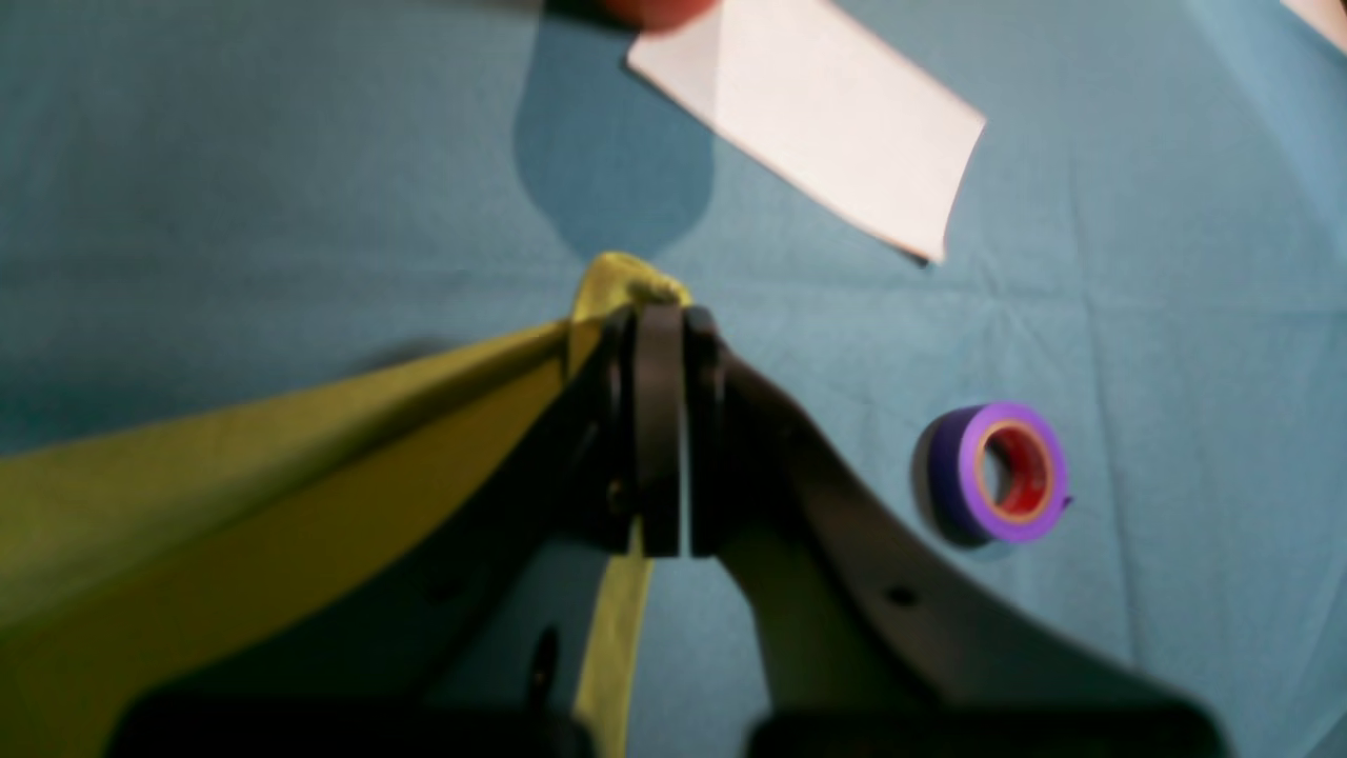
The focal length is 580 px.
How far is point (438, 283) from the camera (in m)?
0.158
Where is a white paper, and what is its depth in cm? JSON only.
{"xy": [773, 66], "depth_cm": 20.8}
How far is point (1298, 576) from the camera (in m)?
0.284
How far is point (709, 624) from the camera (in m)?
0.173
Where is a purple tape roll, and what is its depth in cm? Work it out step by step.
Location: (1003, 427)
Edges: (986, 405), (1009, 541)
Size in pixels = sqrt((1009 - 986)^2 + (541 - 405)^2) = 138 px
Physical size ≈ 4.8 cm
Distance = focal length * physical size / size in pixels = 580 * 4.8 / 138 = 20.2 cm
